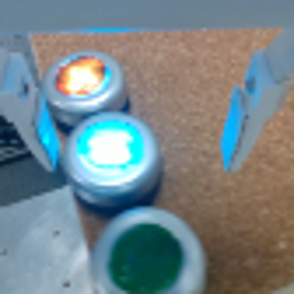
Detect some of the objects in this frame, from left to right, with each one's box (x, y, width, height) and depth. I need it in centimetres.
perforated metal plate: [0, 189, 94, 105]; 70.9 cm
round silver button light: [42, 49, 84, 77]; 28.8 cm
round silver button light: [63, 112, 98, 94]; 24.7 cm
round silver button light: [91, 206, 115, 88]; 21.7 cm

